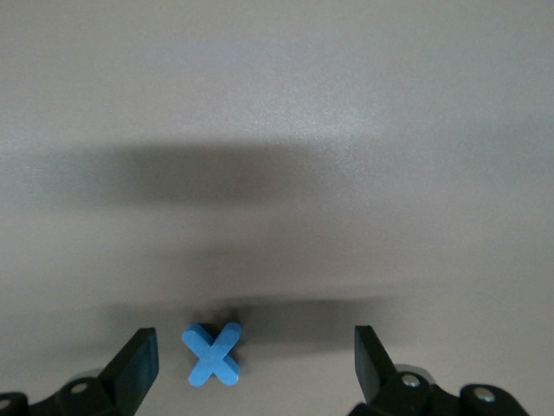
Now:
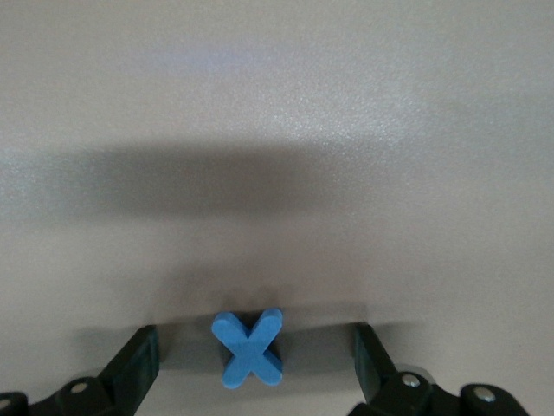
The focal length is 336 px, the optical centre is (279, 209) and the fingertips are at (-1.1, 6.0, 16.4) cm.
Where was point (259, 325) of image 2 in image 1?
[220, 336]
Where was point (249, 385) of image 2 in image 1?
[211, 384]
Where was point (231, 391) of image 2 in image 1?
[196, 388]
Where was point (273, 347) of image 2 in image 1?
[232, 353]
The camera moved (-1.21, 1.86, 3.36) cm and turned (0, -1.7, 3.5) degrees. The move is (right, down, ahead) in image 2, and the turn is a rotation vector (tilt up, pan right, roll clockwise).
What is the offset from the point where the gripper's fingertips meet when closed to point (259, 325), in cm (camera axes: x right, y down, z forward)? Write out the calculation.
In image 1: (220, 336)
Lens distortion: small
With the camera's turn undone = (220, 336) rotated by (0, 1.7, -3.5) degrees = (238, 338)
Parallax in x = 238 - 259 = -21 px
Pixels from centre = 238 - 279 = -41 px
Depth = (focal length × move right - pixels from centre × move ahead) / parallax = (336 × (-1.21) - (-41) × 3.36) / (-21) = (-406.56 - (-137.76)) / (-21) = -268.8 / (-21) = 12.8 cm
Right of the camera = (x - centre x) × depth / focal length = (259 - 279) × 12.8 / 336 = -0.8 cm
Down from the camera = (y - centre y) × depth / focal length = (325 - 209) × 12.8 / 336 = 4.4 cm
From the fingertips = (right, down, depth) - fingertips = (-0.8, 4.4, 12.8) - (-1.1, 6.0, 16.4) = (0.3, -1.6, -3.6) cm
If I closed now, would that point be between the fingertips? no
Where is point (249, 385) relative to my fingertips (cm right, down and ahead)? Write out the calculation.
In image 1: (211, 384)
Lens distortion: small
With the camera's turn undone = (211, 384) rotated by (0, 1.7, -3.5) degrees = (232, 387)
Parallax in x = 232 - 249 = -17 px
Pixels from centre = 232 - 279 = -47 px
Depth = (focal length × move right - pixels from centre × move ahead) / parallax = (336 × (-1.21) - (-47) × 3.36) / (-17) = (-406.56 - (-157.92)) / (-17) = -248.64 / (-17) = 14.6 cm
Right of the camera = (x - centre x) × depth / focal length = (249 - 279) × 14.6 / 336 = -1.3 cm
Down from the camera = (y - centre y) × depth / focal length = (385 - 209) × 14.6 / 336 = 7.6 cm
From the fingertips = (right, down, depth) - fingertips = (-1.3, 7.6, 14.6) - (-1.1, 6.0, 16.4) = (-0.2, 1.6, -1.8) cm
If I closed now, would that point be between the fingertips? maybe
